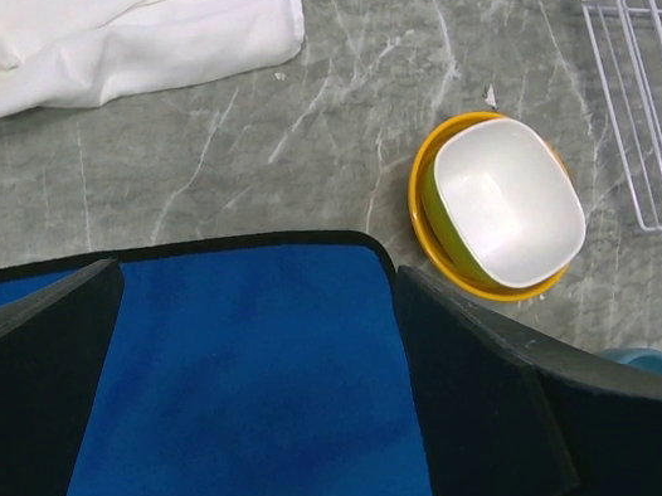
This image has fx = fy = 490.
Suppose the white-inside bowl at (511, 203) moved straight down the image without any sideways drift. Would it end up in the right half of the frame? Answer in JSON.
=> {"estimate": "yes"}
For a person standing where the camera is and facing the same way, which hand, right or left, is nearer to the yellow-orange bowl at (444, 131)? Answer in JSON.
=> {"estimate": "right"}
